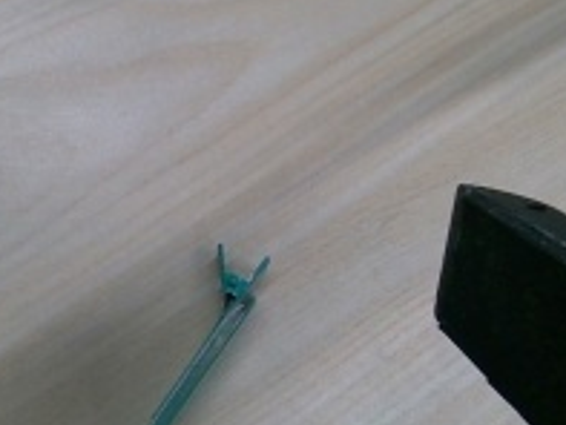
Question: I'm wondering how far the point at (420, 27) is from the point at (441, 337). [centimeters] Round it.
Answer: 9

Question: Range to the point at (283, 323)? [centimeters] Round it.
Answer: 15

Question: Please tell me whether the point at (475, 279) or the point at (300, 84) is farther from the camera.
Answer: point at (300, 84)

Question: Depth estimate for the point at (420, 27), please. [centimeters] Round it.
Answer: 20

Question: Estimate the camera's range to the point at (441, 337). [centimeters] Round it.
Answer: 17

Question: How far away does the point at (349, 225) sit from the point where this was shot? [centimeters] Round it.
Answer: 17

